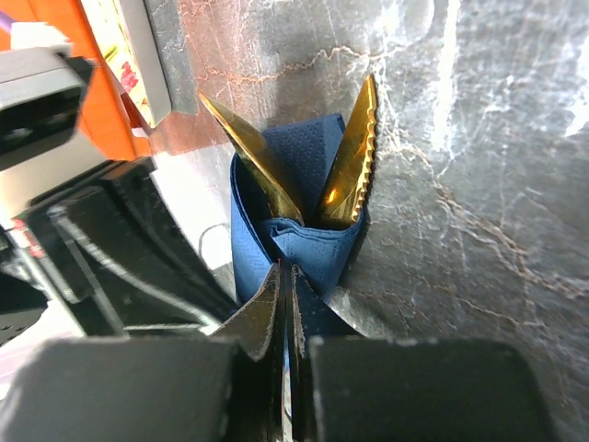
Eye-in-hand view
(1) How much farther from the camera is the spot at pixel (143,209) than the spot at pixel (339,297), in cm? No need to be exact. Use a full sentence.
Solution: Along the optical axis, the spot at pixel (143,209) is offset behind the spot at pixel (339,297) by 5 centimeters.
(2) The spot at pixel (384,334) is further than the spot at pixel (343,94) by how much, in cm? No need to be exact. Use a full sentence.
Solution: The range offset of the spot at pixel (384,334) beyond the spot at pixel (343,94) is 3 centimeters.
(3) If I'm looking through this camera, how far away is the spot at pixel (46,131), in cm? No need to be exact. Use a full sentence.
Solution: The spot at pixel (46,131) has a depth from the camera of 16 centimeters.
